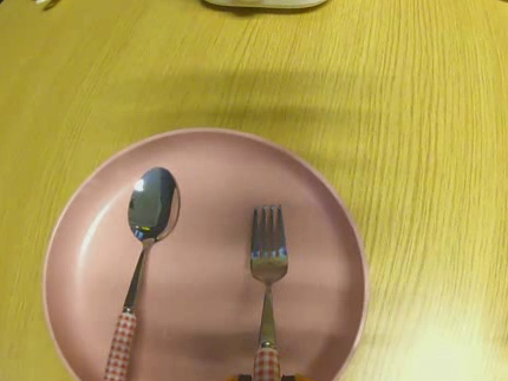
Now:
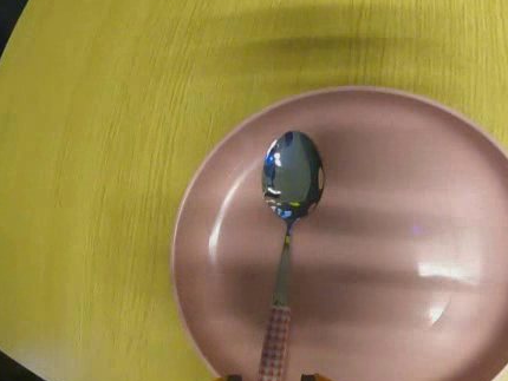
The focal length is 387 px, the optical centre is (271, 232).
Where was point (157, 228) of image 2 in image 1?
[40, 247]
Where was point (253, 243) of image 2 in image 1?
[112, 264]
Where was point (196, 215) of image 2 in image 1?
[67, 237]
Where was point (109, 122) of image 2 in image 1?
[17, 150]
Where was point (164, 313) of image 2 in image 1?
[38, 324]
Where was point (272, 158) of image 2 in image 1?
[136, 190]
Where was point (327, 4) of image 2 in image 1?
[212, 59]
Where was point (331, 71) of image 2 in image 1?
[199, 118]
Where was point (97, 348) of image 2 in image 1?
out of view
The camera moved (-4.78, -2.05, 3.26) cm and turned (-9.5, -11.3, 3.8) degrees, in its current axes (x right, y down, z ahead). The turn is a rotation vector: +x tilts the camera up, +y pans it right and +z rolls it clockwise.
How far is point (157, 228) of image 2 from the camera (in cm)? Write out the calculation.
In image 1: (40, 247)
Lens distortion: too large to triangulate
Estimated depth ≈ 27.5 cm
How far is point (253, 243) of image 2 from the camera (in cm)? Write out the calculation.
In image 1: (112, 264)
Lens distortion: too large to triangulate
Estimated depth ≈ 24.3 cm
